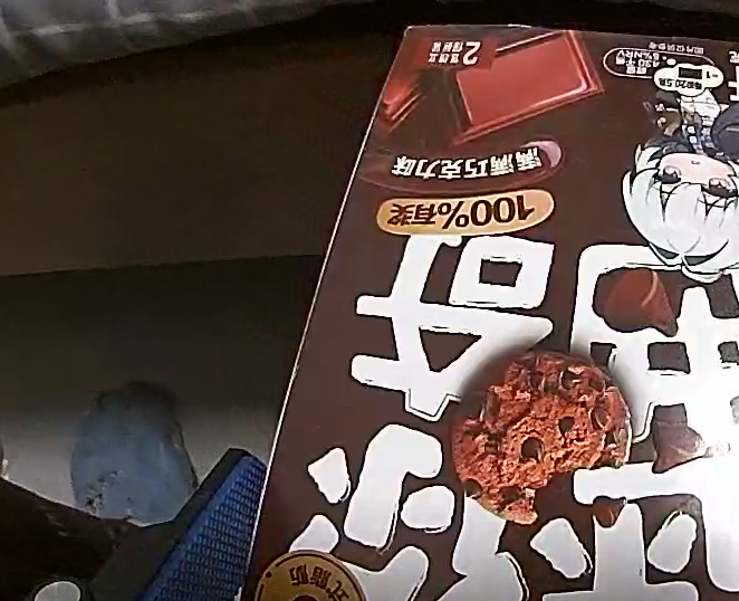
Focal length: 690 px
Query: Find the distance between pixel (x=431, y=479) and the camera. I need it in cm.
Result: 10.0 cm.
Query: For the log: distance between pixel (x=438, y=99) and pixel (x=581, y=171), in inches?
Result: 1.3 in.
